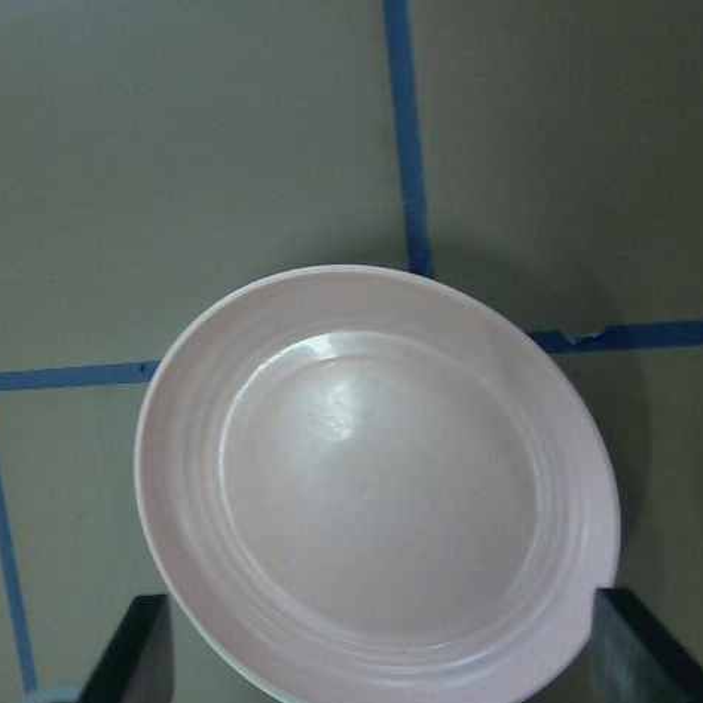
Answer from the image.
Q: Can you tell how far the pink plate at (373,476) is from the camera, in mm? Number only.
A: 309
